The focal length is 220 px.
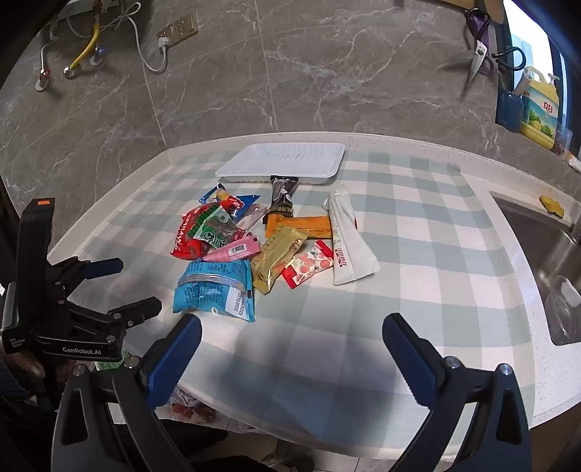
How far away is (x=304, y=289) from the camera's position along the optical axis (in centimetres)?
25.3

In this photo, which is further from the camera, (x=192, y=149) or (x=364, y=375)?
(x=192, y=149)

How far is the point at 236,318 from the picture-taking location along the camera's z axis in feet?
0.77

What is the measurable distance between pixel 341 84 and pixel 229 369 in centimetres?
59.5

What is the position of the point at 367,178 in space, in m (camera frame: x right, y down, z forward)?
(0.161, -0.152, 0.438)

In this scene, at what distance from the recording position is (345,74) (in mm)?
397

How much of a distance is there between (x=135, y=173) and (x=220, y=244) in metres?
0.57

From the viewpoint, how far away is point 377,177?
439mm

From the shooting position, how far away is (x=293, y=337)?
0.693ft

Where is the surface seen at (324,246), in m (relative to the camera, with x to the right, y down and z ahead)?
(0.043, -0.006, 0.286)

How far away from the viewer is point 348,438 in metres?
0.13

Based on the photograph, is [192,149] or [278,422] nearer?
[278,422]

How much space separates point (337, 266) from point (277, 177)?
0.789ft

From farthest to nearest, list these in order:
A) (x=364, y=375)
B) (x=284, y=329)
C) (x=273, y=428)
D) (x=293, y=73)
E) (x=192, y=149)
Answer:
1. (x=192, y=149)
2. (x=293, y=73)
3. (x=284, y=329)
4. (x=364, y=375)
5. (x=273, y=428)

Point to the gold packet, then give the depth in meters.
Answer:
(276, 257), 0.263 meters

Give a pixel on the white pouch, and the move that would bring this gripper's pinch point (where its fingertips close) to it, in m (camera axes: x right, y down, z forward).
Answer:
[347, 243], offset (0.067, -0.045, 0.137)

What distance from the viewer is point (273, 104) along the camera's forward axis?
1.653 feet

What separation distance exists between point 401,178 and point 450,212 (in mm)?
146

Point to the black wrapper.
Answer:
(281, 196)

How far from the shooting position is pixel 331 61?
379 millimetres

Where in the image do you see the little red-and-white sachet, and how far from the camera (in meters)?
(309,267), 0.265 meters
